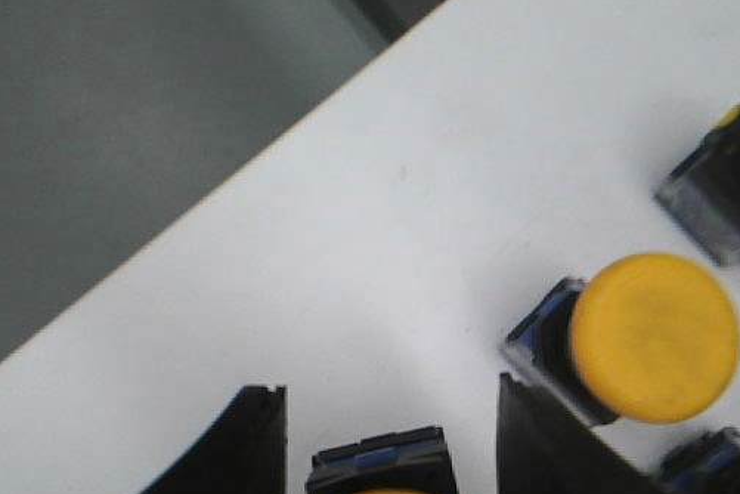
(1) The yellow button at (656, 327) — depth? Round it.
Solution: Approximately 16 centimeters.
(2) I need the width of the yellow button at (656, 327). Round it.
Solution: It's about 4 centimeters across.
